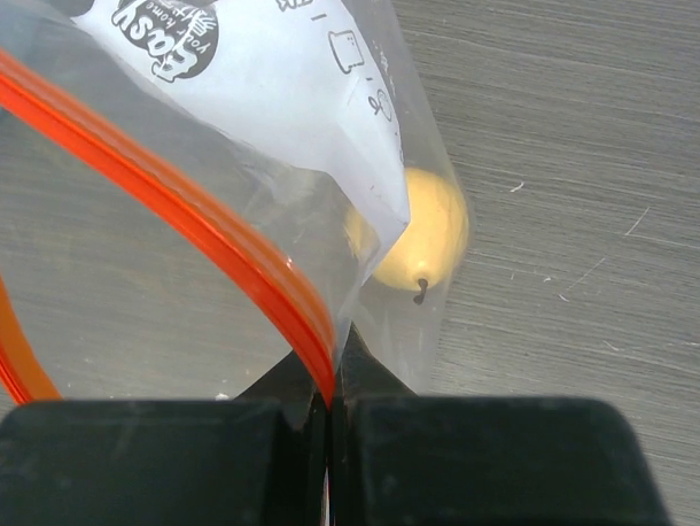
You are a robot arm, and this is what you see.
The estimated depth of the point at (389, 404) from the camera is 3.5 centimeters.
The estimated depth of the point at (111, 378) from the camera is 33.0 centimeters.
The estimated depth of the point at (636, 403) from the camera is 32.6 centimeters.
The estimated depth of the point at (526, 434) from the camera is 3.3 centimeters.
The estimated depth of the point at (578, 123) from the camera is 35.1 centimeters.
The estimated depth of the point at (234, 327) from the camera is 33.4 centimeters.
